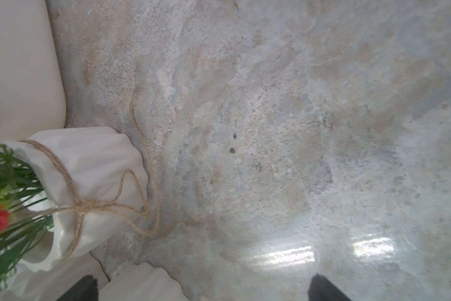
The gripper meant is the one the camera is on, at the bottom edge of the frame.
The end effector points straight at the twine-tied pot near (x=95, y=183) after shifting 81 mm to the left and 3 mm up.
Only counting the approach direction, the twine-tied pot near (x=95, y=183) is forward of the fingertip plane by 73 mm.
